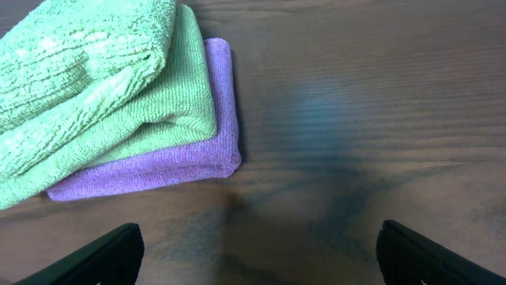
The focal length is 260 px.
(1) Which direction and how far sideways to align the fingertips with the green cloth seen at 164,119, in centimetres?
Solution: Something like 5.2 centimetres to the left.
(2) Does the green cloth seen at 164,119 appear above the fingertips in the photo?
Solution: Yes.
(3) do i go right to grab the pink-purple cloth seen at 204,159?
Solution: No.
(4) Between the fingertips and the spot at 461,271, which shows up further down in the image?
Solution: In the image, the spot at 461,271 appears further down.
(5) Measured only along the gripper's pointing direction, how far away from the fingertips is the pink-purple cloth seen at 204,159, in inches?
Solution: Close to 3.0 inches.
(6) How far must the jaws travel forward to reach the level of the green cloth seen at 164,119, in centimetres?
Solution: Estimated 6.9 centimetres.
